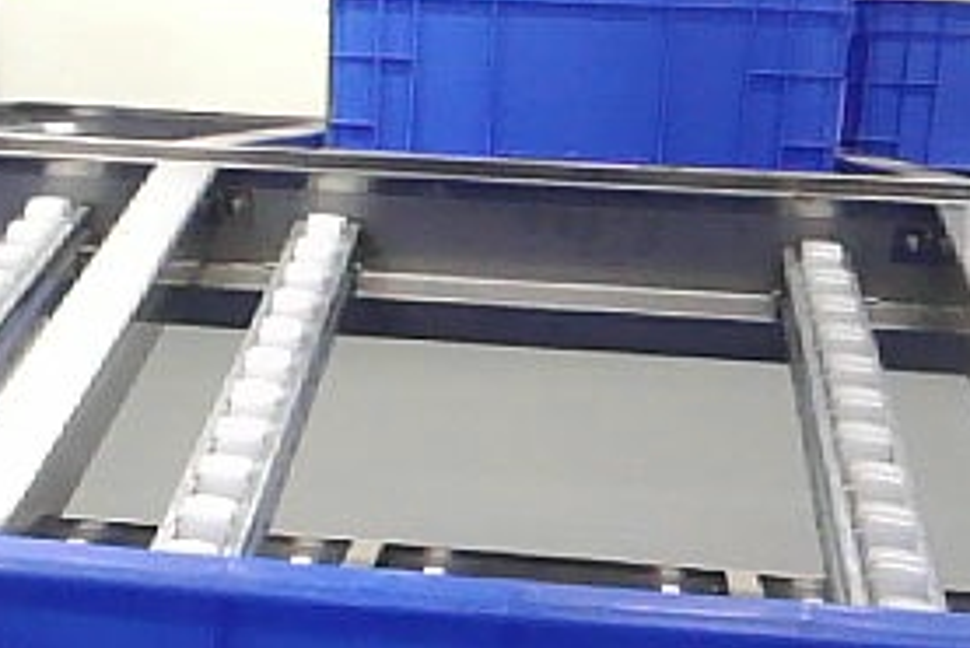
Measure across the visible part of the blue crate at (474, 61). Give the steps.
Real size ≈ 38.2 cm
Opposite edges: (334, 55), (842, 72)
Size in pixels = √((842 − 334)² + (72 − 55)²) = 508 px
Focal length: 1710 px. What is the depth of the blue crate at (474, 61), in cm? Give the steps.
Distance = focal length × real size / size in pixels = 1710 × 38.2 / 508 = 128.6 cm
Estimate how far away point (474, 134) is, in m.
1.33
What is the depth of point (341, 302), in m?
0.96
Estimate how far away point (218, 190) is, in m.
1.01
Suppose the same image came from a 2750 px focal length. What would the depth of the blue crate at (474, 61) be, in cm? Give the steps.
Distance = focal length × real size / size in pixels = 2750 × 38.2 / 508 = 206.8 cm
